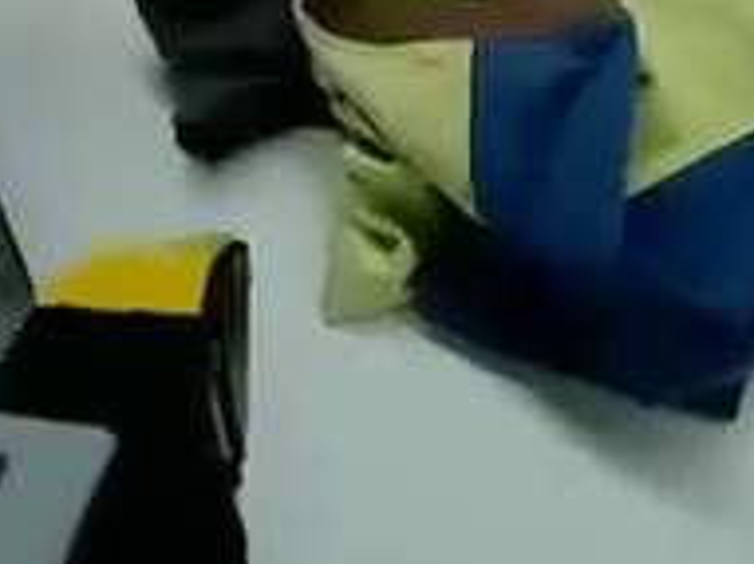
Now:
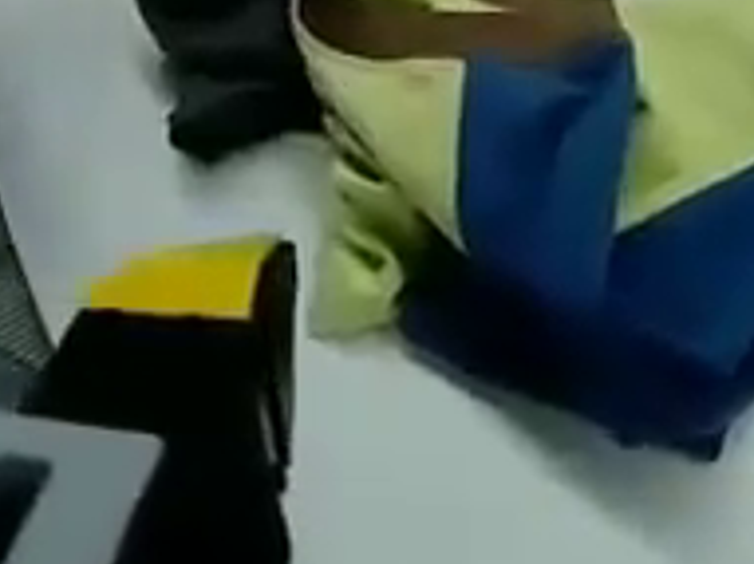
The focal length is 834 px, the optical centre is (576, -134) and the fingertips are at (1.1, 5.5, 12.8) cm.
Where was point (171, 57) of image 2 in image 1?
[172, 60]
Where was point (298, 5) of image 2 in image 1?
out of view
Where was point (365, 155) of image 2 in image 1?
[376, 137]
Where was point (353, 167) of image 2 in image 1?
[364, 150]
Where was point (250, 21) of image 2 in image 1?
[250, 20]
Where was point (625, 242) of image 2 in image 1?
[635, 206]
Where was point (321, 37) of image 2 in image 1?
[326, 26]
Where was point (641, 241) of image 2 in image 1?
[650, 205]
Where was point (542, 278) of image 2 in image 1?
[558, 244]
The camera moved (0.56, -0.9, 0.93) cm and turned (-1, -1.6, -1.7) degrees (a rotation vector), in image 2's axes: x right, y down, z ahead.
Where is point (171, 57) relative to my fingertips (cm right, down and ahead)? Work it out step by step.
Match in image 1: (172, 60)
Lens distortion: significant, but it mostly cancels in the depth
Without the rotation = (172, 60) rotated by (1, 1.6, 1.7) degrees = (197, 31)
Parallax in x = 197 − 171 = 26 px
Pixels from centre = 197 − 576 = -379 px
Depth = (focal length × move right − pixels from centre × move ahead) / parallax = (834 × 0.56 − (-379) × 0.93) / 26 = (467.04 − (-352.47)) / 26 = 819.51 / 26 = 31.5 cm
Right of the camera ≈ -17.0 cm
Down from the camera ≈ 8.0 cm
From the fingertips = (right, down, depth) − fingertips = (-17.0, 8.0, 31.5) − (1.1, 5.5, 12.8) = (-18.1, 2.5, 18.7) cm
Between the fingers? no
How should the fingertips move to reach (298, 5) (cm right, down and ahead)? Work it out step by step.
Match in image 1: out of view, so can't triangulate
Estimated depth ≈ 26.2 cm
Right of the camera ≈ -9.2 cm
Down from the camera ≈ 4.6 cm
From the fingertips = (right, down, depth) − fingertips = (-9.2, 4.6, 26.2) − (1.1, 5.5, 12.8) = (-10.3, -0.9, 13.4) cm
Between the fingers? no
